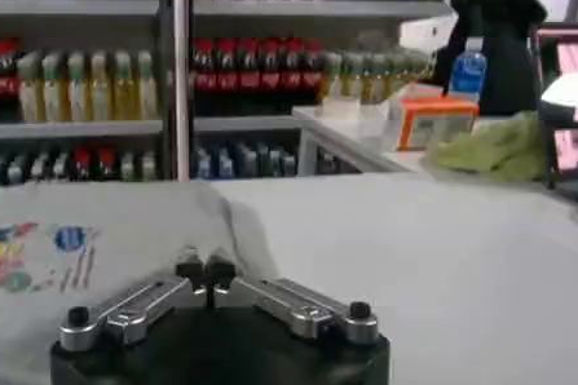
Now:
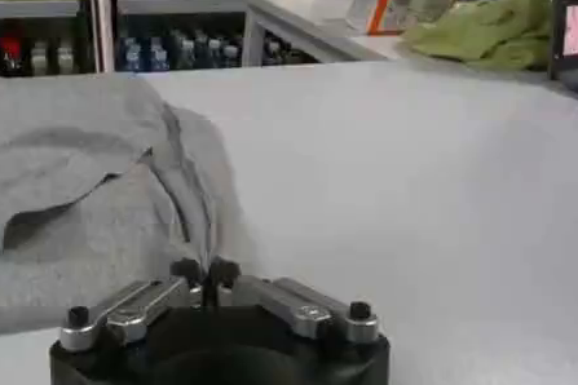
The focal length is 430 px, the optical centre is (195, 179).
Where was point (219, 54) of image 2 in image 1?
[278, 163]
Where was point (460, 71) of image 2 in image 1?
[472, 181]
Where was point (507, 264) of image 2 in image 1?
[459, 311]
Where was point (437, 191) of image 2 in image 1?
[421, 266]
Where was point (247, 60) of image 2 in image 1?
[302, 167]
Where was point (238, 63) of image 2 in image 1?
[295, 170]
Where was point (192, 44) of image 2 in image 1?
[254, 155]
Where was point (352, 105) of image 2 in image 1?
[371, 206]
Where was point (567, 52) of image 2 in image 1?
[562, 167]
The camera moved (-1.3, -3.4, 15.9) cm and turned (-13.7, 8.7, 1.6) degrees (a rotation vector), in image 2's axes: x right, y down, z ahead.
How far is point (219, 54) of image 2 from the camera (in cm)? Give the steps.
Same point in image 1: (278, 163)
Lens distortion: small
With the camera's turn undone = (278, 163) rotated by (13.7, -8.7, -1.6) degrees = (211, 57)
Shift in x = 211 - 219 = -8 px, too small to triangulate
Estimated depth ~ 127.4 cm
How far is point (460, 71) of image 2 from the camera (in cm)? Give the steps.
Same point in image 1: (472, 181)
Lens distortion: small
With the camera's turn undone = (472, 181) rotated by (13.7, -8.7, -1.6) degrees = (392, 74)
Shift in x = 392 - 460 = -68 px
Pixels from centre = 392 - 195 = 197 px
Depth = (focal length * move right - pixels from centre * move ahead) / shift = (430 * (-1.3) - 197 * 15.9) / (-68) = (-559 - 3132.3) / (-68) = -3691.3 / (-68) = 54.3 cm
